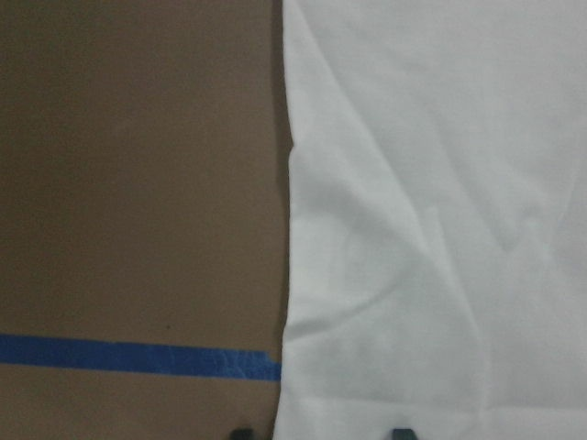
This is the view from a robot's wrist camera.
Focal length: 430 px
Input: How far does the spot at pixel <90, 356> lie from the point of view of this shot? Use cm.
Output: 14.1 centimetres
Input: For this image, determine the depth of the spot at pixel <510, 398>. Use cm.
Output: 14.3 centimetres
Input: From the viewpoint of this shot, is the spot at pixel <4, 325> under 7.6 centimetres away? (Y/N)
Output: N
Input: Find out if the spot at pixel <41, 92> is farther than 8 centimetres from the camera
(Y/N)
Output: Y
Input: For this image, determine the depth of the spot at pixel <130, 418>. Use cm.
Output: 14.2 centimetres
